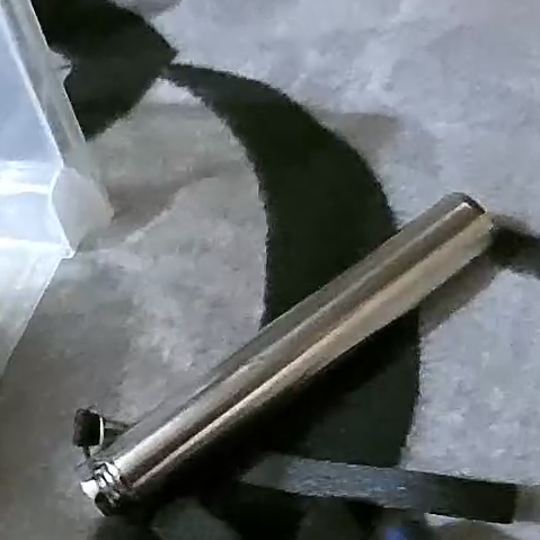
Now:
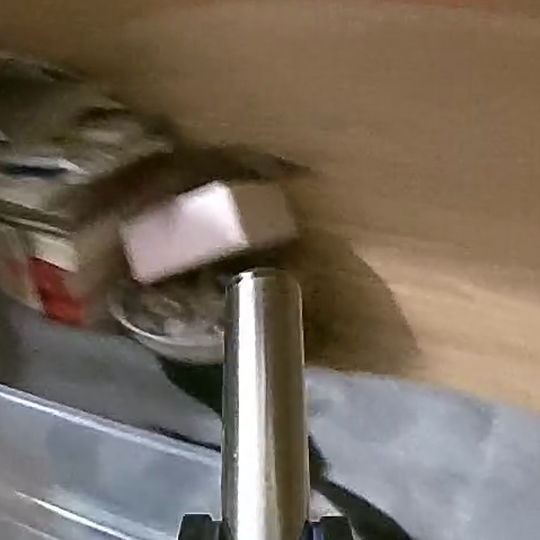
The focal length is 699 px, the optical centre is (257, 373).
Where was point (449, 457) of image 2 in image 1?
[351, 16]
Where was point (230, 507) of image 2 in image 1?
moved
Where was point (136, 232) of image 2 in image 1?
out of view
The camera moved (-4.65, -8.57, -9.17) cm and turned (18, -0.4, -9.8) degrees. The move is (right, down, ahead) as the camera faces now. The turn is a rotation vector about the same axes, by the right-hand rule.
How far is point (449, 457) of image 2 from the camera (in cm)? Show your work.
Same point in image 1: (351, 16)
Lens distortion: too large to triangulate
Depth by eye ≈ 33.4 cm
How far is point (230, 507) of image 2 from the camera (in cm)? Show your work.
Same point in image 1: it moved, so can't triangulate
Depth by eye ≈ 11.7 cm
